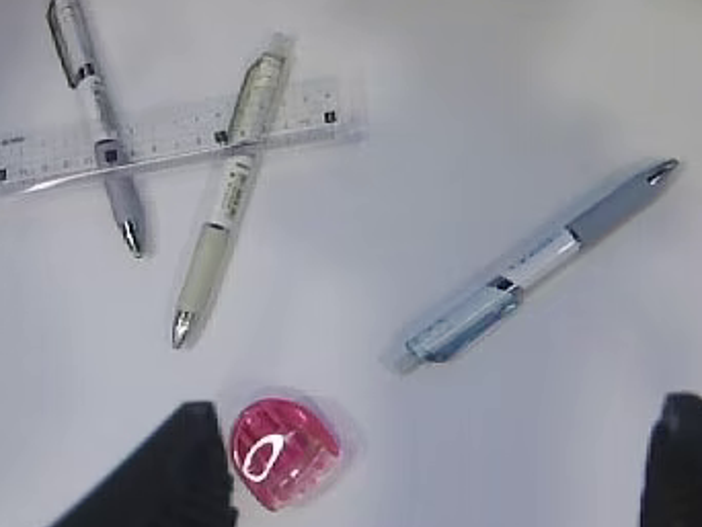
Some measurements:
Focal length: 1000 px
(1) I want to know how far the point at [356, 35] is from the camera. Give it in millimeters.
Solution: About 463 mm from the camera.
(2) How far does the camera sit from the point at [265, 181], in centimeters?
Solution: I'd say 45.5 cm.
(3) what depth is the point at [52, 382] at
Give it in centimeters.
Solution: Approximately 45.3 cm.
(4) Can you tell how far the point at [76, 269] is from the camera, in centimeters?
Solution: 46.3 cm, roughly.
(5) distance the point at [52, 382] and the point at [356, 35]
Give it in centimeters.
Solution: That's roughly 20.4 cm.
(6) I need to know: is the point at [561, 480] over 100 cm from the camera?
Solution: no
